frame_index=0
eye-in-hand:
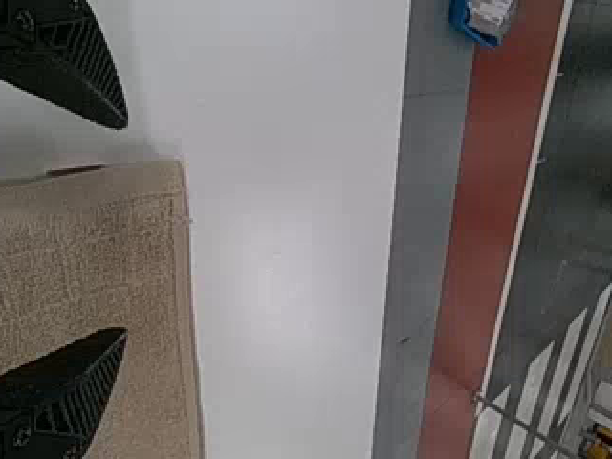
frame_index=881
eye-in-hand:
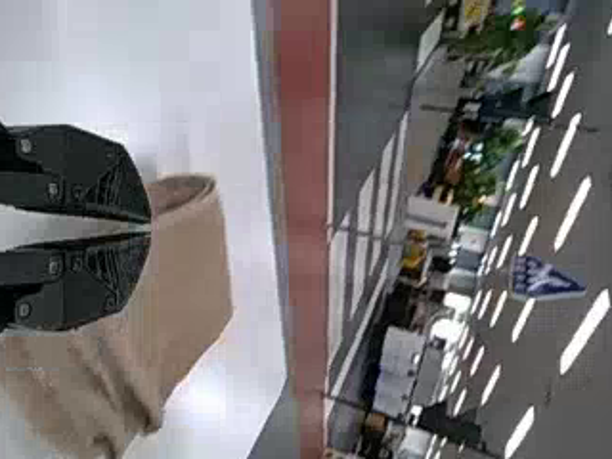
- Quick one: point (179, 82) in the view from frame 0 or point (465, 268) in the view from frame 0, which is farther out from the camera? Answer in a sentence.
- Depth comparison of point (465, 268) in the view from frame 0 and point (179, 82) in the view from frame 0: the farther is point (465, 268) in the view from frame 0.
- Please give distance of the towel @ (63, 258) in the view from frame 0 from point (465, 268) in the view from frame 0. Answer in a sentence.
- The actual distance between the towel @ (63, 258) in the view from frame 0 and point (465, 268) in the view from frame 0 is close to 247.4 cm.
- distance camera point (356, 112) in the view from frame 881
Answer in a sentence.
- Along the camera's viewing axis, point (356, 112) in the view from frame 881 is 385.5 cm out.
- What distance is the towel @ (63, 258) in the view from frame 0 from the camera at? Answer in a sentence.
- The camera depth at the towel @ (63, 258) in the view from frame 0 is 20.0 cm.
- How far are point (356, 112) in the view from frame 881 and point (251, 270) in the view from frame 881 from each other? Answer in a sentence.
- Point (356, 112) in the view from frame 881 and point (251, 270) in the view from frame 881 are 350.2 cm apart.
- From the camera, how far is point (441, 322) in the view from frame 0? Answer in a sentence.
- Seen from the camera, point (441, 322) in the view from frame 0 lies at a depth of 243.4 cm.
